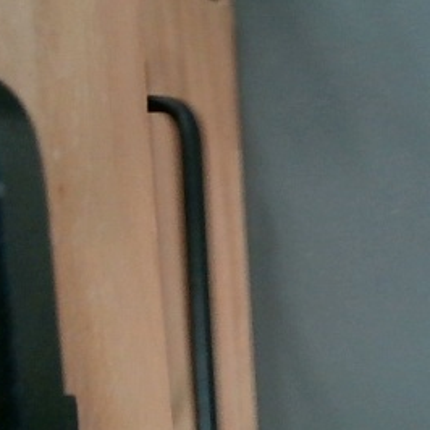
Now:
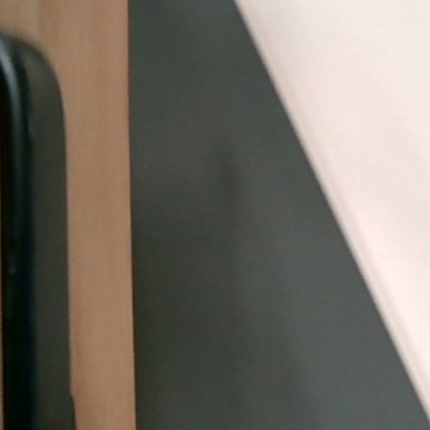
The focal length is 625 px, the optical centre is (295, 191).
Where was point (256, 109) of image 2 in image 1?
out of view
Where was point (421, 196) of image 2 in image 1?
out of view
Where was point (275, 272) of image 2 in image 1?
out of view
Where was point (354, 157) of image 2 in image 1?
out of view
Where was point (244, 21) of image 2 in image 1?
out of view
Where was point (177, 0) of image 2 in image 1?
out of view
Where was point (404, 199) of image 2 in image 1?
out of view
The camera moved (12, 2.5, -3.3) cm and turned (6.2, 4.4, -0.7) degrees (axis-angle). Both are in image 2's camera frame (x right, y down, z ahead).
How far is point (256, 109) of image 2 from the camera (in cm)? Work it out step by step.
In image 1: out of view, so can't triangulate
Depth ~ 37.2 cm
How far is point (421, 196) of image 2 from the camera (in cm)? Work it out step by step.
In image 1: out of view, so can't triangulate
Depth ~ 35.0 cm
